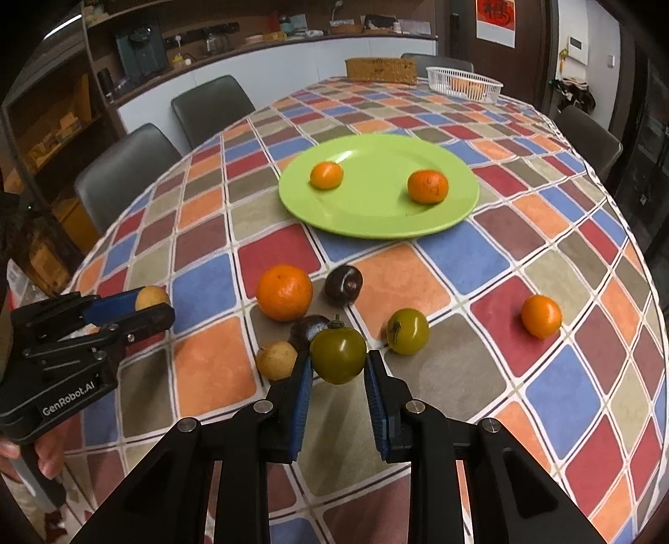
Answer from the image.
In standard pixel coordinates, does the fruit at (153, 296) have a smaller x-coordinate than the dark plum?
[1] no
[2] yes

2

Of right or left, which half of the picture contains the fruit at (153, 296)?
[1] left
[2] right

1

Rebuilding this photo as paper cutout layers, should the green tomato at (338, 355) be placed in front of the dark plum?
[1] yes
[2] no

1

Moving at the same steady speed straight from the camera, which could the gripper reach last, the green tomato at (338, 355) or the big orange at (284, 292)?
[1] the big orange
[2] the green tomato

1

